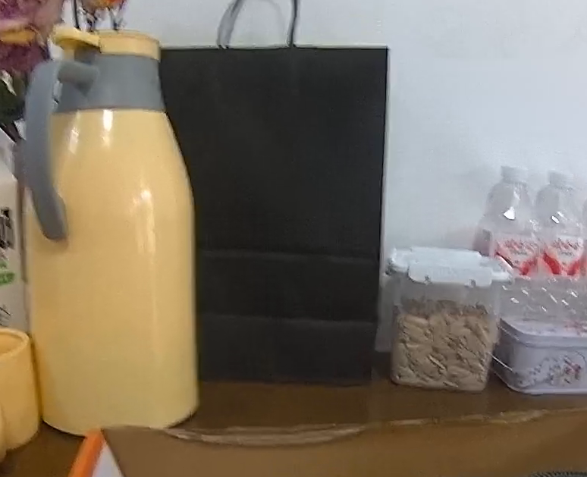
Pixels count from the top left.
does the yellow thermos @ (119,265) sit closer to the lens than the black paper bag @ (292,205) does yes
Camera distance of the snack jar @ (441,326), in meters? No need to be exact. 0.52 m
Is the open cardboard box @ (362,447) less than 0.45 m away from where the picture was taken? yes
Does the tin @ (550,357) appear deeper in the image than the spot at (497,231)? no
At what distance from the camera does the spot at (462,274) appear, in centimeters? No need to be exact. 50 cm
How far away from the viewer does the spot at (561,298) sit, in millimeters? 591 mm
